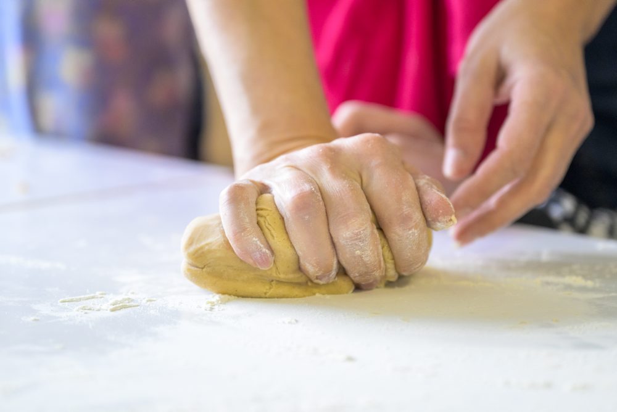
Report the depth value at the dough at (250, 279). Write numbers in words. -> four hundred seventy-eight millimetres
